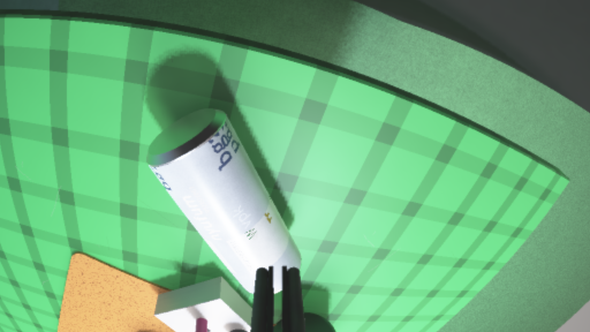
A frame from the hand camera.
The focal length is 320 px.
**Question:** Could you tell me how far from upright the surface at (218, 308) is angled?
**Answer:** 89 degrees

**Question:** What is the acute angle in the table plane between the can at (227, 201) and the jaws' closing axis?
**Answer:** 68 degrees

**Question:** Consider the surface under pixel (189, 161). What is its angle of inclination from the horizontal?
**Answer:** 12 degrees

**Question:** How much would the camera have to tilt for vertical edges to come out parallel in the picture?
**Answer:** 57 degrees

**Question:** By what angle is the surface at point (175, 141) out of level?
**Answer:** 90 degrees

